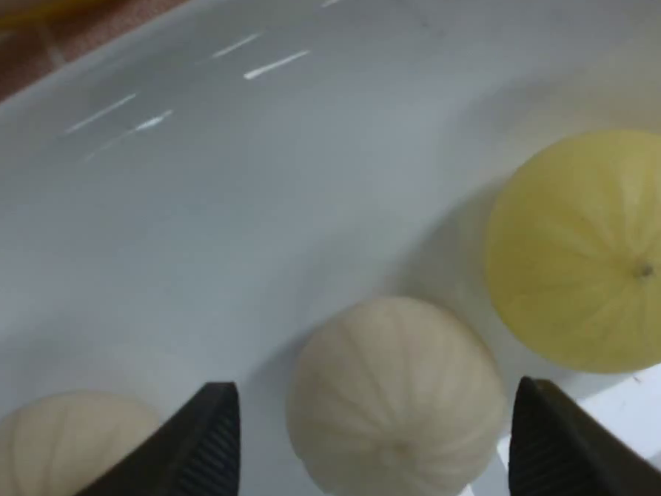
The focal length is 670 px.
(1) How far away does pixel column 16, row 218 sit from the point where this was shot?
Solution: Estimated at 16.3 centimetres.
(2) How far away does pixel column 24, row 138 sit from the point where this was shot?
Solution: Estimated at 15.2 centimetres.
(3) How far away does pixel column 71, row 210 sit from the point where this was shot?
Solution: Estimated at 16.4 centimetres.
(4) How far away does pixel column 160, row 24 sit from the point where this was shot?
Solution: Estimated at 14.1 centimetres.
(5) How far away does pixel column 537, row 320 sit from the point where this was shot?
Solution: Estimated at 13.9 centimetres.
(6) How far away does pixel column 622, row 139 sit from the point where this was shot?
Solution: Estimated at 13.5 centimetres.
